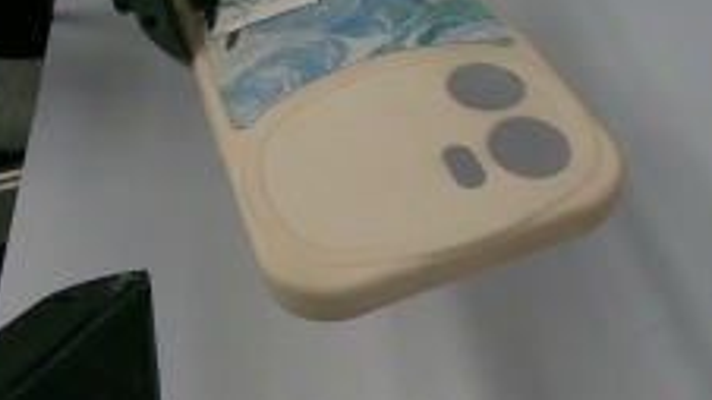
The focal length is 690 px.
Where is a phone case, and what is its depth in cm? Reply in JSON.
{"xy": [414, 165], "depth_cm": 13.8}
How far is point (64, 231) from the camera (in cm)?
31.6
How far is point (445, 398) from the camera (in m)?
0.244
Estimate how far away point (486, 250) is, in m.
0.129
